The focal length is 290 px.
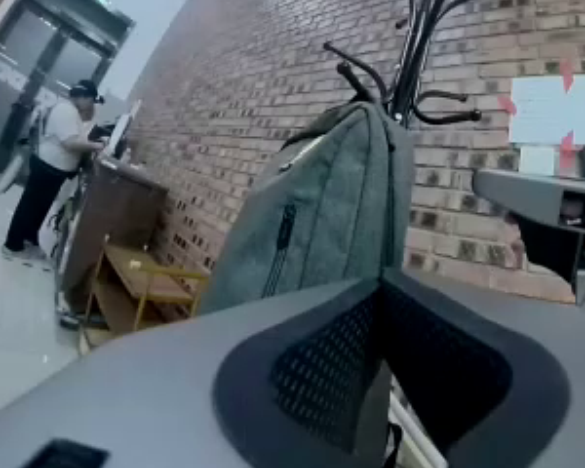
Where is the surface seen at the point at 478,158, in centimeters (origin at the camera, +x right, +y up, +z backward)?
(46.3, 16.8, -62.4)

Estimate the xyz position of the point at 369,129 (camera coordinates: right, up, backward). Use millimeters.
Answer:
(65, 89, -237)

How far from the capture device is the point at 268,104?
4.393ft

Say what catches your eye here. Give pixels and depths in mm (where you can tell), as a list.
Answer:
- person [51,155]
- bag [324,213]: 240 mm

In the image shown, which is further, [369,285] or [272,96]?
[272,96]

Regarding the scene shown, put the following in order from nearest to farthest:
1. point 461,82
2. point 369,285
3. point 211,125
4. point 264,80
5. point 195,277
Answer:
1. point 369,285
2. point 461,82
3. point 195,277
4. point 264,80
5. point 211,125

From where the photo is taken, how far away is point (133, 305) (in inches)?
58.84

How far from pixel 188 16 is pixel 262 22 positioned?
2.11 metres

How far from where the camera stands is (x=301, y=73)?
1.22 m

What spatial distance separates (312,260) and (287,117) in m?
1.11

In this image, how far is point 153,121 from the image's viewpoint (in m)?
2.43

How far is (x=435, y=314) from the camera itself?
81 millimetres

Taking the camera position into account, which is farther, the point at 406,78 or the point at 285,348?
the point at 406,78

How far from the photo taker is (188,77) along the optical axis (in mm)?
2201

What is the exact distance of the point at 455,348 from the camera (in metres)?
0.07

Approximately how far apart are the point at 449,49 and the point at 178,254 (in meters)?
1.53

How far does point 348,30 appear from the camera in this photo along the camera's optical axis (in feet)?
3.49

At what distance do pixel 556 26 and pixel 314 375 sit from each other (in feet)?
3.18
